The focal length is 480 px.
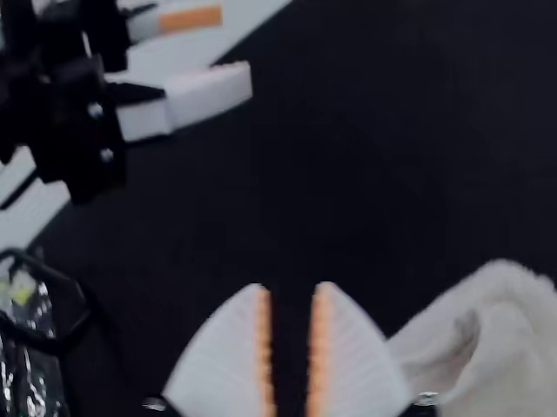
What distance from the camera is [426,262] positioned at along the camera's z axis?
27.6cm

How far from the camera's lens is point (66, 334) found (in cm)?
37.0

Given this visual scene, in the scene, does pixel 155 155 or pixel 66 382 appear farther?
pixel 155 155

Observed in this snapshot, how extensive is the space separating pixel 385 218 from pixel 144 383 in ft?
0.666

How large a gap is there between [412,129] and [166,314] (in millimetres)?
225

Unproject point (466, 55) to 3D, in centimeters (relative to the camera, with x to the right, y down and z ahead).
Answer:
(15.2, -13.7, 35.3)

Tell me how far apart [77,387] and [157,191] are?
19.2 cm

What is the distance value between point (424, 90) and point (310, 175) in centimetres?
11.4

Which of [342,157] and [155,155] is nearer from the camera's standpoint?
[342,157]

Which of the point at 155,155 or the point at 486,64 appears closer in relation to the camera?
the point at 486,64

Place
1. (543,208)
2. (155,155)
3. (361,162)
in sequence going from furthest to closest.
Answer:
1. (155,155)
2. (361,162)
3. (543,208)

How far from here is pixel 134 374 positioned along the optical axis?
0.320 metres

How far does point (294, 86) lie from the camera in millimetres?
419

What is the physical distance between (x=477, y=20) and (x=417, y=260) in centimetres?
24.8

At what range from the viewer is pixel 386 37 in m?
0.407

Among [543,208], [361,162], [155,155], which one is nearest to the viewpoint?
[543,208]

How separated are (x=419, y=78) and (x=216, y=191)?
18.9 cm

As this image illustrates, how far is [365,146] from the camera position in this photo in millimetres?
346

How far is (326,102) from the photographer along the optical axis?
0.389 m

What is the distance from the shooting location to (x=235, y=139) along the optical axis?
1.351ft

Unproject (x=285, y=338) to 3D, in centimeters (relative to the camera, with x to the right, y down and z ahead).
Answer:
(0.0, 7.4, 28.8)

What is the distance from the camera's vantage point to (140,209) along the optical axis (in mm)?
417

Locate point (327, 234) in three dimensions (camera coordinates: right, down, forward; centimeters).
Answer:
(2.8, 1.0, 31.8)
